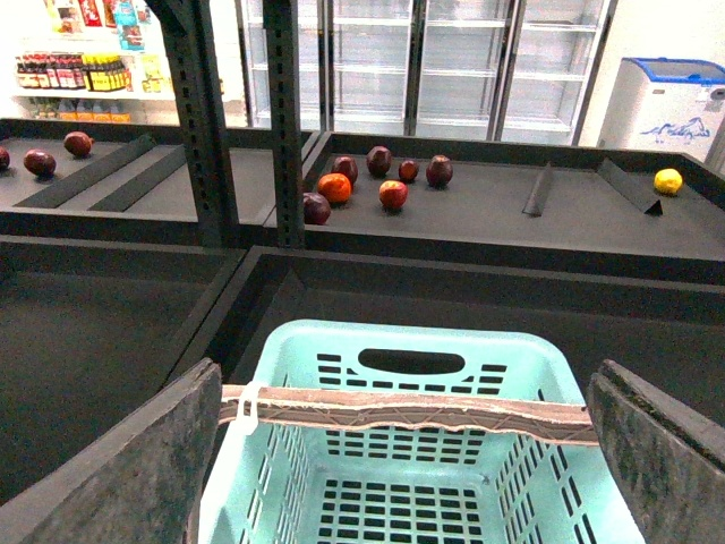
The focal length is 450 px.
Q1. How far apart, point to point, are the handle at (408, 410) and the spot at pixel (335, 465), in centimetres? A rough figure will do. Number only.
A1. 35

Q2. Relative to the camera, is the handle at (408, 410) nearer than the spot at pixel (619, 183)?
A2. yep

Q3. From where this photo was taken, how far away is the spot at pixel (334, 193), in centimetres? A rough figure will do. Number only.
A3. 120

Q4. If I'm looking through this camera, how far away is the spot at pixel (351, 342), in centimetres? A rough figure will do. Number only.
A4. 46

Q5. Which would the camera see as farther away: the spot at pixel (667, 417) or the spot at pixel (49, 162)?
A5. spot at pixel (49, 162)

